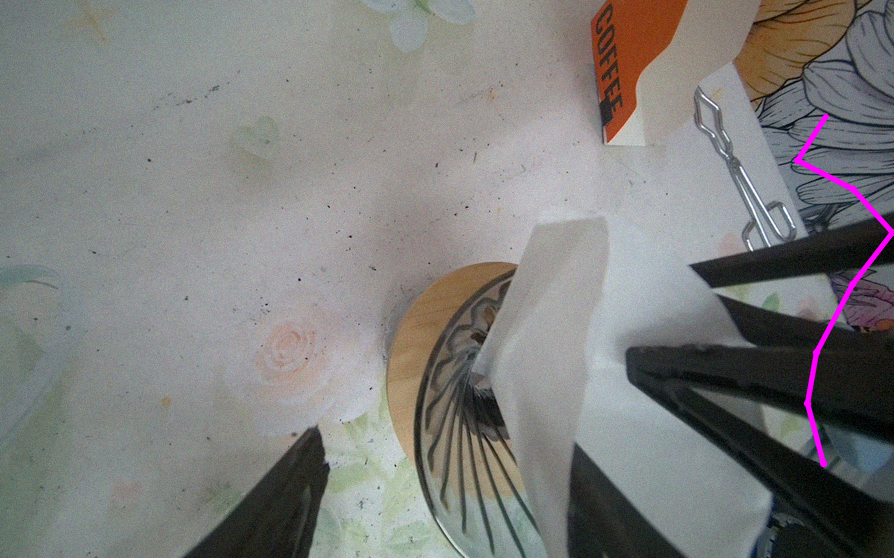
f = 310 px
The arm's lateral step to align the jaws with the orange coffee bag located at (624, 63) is 17.4 centimeters right.
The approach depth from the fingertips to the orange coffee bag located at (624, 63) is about 26.6 centimeters.
